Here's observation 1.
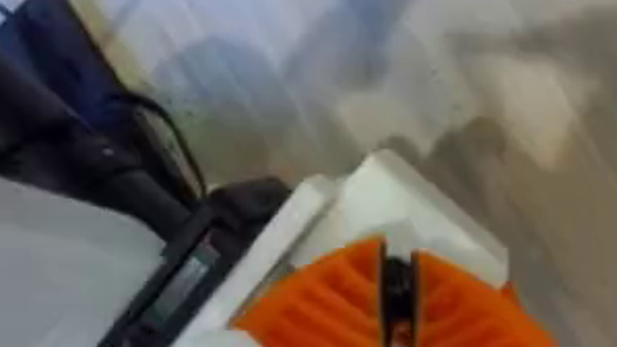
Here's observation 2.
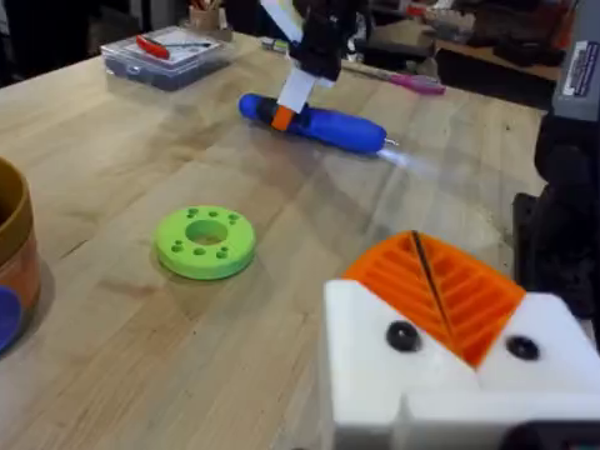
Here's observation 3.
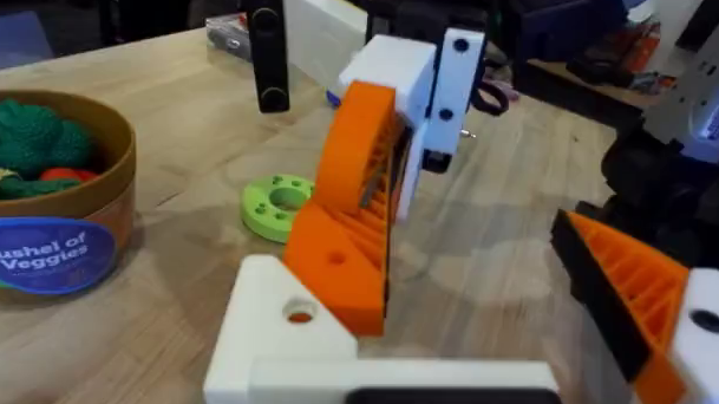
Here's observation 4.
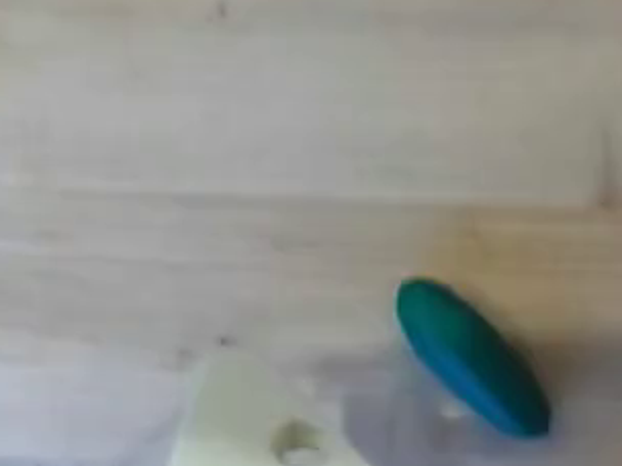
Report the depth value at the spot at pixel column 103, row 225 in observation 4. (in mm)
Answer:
Roughly 396 mm from the viewpoint.
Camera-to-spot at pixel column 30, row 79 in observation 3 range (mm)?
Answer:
It's roughly 517 mm from the lens.
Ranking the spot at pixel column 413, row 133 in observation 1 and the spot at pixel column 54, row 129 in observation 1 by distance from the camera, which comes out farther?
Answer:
Looks like the spot at pixel column 413, row 133 in observation 1.
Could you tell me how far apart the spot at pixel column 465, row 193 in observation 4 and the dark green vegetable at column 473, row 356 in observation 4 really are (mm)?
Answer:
Straight line: 87 mm.
